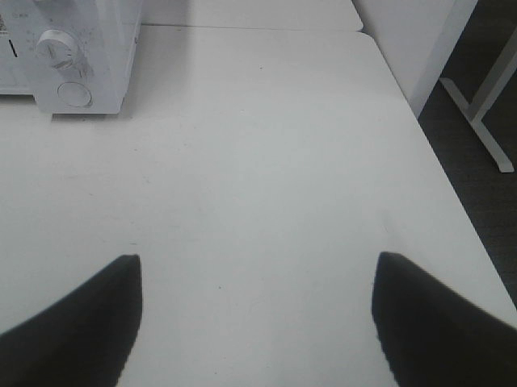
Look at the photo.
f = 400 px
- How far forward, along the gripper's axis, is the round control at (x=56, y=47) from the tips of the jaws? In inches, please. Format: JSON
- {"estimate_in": 13.3}
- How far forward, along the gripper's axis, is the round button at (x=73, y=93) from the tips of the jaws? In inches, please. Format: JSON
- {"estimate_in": 15.1}
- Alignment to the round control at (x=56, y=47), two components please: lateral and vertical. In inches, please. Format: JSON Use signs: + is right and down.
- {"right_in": -7.8, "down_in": -1.9}
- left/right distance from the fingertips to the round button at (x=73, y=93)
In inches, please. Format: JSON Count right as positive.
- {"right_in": -8.2}
